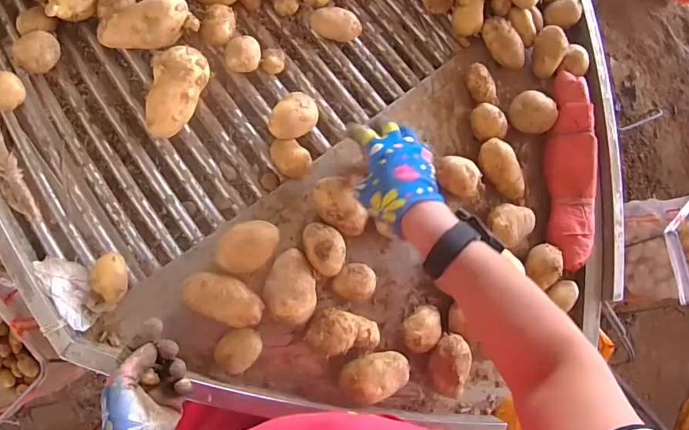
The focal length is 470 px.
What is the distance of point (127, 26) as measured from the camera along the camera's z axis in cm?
51.8

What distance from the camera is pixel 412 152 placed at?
0.514 meters

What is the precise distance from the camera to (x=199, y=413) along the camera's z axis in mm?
658

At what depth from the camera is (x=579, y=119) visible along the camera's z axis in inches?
25.00

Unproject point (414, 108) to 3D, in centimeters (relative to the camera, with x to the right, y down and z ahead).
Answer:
(10.0, -14.6, 64.7)

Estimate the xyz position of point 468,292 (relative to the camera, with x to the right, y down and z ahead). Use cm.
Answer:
(11.9, 7.5, 43.6)

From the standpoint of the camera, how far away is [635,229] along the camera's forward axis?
1.152 m

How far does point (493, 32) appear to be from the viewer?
648mm

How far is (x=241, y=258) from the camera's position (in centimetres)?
52.4

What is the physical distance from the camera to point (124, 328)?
1.755ft

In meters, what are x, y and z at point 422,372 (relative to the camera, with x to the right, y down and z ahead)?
(0.109, 0.210, 0.603)

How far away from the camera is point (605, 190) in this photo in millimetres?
673

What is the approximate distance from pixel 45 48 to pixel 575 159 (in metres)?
0.763
